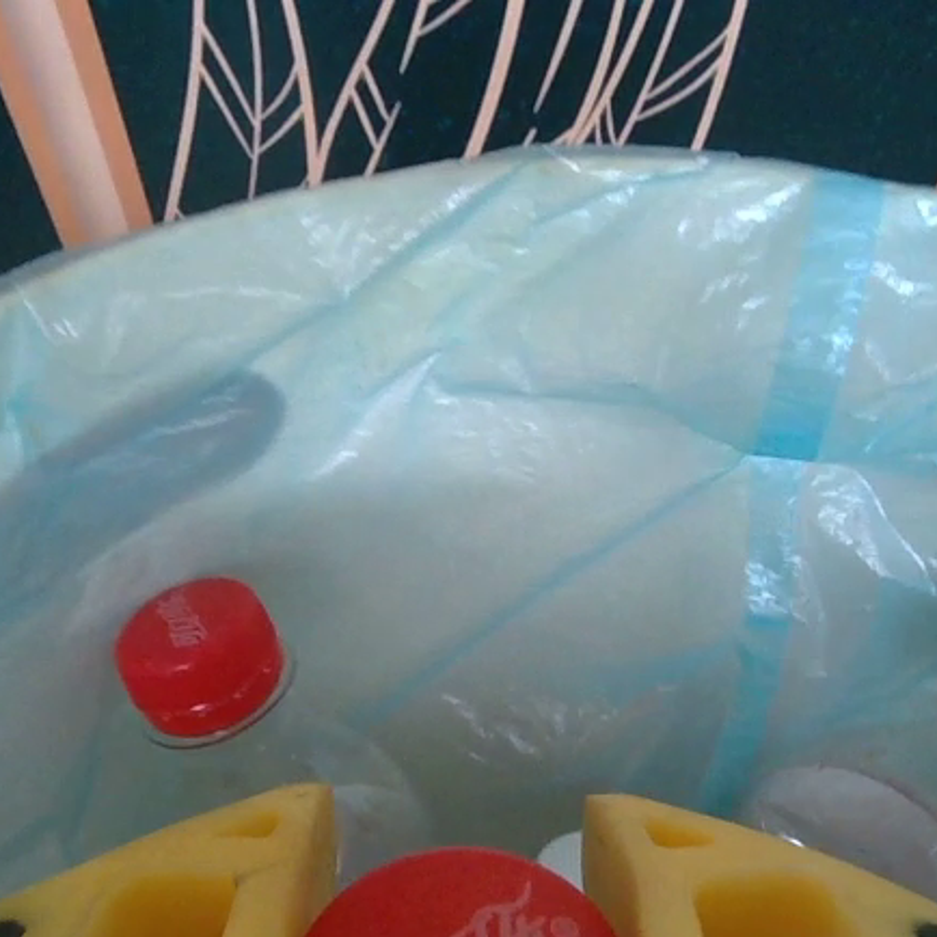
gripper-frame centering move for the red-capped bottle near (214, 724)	Left by 4.4cm and down by 3.5cm
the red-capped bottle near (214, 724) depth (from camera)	16.4cm
